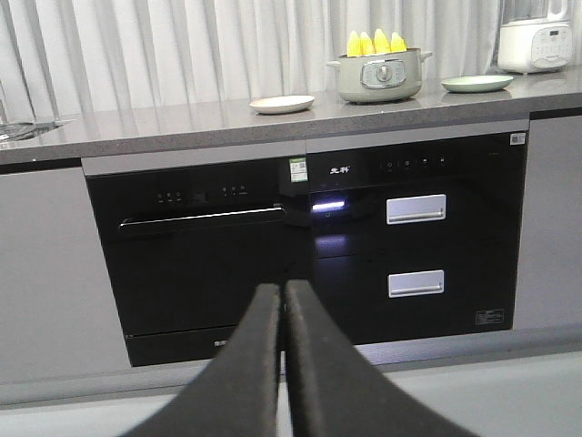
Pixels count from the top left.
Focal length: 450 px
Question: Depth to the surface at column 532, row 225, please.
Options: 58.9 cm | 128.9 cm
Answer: 128.9 cm

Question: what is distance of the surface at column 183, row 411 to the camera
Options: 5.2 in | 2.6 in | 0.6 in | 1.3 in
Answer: 2.6 in

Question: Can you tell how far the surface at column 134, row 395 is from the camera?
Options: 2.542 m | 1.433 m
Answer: 1.433 m

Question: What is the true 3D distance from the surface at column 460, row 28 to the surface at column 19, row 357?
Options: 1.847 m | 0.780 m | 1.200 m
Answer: 1.847 m

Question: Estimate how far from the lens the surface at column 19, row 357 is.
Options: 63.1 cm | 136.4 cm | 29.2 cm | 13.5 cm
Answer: 136.4 cm

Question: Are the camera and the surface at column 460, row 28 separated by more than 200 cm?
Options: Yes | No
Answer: No

